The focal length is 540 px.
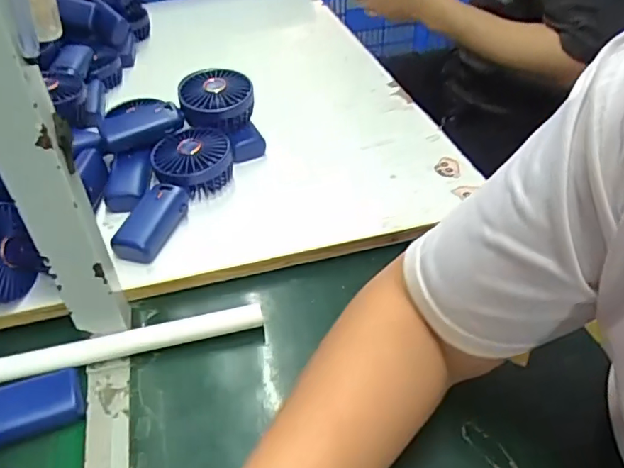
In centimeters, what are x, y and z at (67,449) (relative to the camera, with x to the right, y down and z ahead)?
(-19.4, 17.1, 41.4)

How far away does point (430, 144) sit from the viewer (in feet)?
2.142

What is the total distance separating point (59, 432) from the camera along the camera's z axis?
1.357 feet

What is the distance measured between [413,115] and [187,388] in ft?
1.497

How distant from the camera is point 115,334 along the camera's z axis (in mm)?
443

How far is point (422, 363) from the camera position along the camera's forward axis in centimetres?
35.8

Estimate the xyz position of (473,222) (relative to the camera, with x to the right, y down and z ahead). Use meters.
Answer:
(0.095, -0.007, 0.327)

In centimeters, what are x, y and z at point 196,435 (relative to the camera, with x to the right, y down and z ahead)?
(-8.7, 15.2, 40.1)

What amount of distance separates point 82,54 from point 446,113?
62.4 centimetres

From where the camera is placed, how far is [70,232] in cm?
37.2

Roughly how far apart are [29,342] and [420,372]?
32.5 cm

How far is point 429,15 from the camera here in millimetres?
811

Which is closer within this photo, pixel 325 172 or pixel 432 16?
pixel 325 172

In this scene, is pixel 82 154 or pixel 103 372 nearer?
pixel 103 372

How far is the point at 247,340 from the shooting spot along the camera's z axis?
46.5 centimetres

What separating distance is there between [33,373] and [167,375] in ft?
0.370

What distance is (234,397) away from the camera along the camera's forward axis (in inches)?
16.89

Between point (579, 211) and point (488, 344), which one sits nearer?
point (579, 211)

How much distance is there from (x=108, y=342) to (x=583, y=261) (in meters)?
0.354

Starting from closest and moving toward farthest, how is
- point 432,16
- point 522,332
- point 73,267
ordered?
point 522,332 < point 73,267 < point 432,16

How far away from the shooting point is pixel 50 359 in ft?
1.425

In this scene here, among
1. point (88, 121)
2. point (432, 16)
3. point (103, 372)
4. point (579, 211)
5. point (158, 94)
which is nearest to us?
point (579, 211)

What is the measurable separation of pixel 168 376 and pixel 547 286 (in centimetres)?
29.3
